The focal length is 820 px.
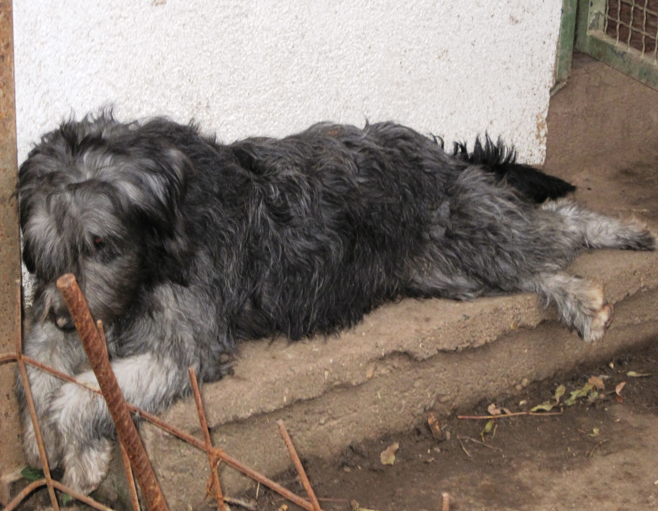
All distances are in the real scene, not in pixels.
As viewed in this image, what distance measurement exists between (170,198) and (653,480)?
2.38m

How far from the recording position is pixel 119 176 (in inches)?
119

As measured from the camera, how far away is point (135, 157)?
3.09 metres

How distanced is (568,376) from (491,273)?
832 millimetres

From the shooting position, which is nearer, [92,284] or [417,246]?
[92,284]

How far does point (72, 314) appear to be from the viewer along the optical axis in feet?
4.57

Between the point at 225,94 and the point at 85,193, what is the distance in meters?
1.31

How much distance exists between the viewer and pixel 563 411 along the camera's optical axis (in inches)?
164

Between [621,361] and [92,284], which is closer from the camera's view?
[92,284]

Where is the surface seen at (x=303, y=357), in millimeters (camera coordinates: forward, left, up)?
(3526, 109, -439)

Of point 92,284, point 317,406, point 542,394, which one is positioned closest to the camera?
point 92,284

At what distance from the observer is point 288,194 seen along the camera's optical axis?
359 centimetres

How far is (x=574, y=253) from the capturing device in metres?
4.34

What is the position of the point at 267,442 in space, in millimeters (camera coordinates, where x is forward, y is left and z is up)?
(3499, 260, -796)

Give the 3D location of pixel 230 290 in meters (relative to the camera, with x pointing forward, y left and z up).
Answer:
(3.45, 0.41, -0.15)

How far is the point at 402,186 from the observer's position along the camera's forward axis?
3.91 metres

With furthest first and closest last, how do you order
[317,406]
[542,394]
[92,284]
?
[542,394] → [317,406] → [92,284]

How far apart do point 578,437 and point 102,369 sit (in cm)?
299

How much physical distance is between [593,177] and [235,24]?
278 cm

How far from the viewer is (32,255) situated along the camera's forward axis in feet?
10.0

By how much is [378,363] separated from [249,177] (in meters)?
1.01

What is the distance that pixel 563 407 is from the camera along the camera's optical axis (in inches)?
165
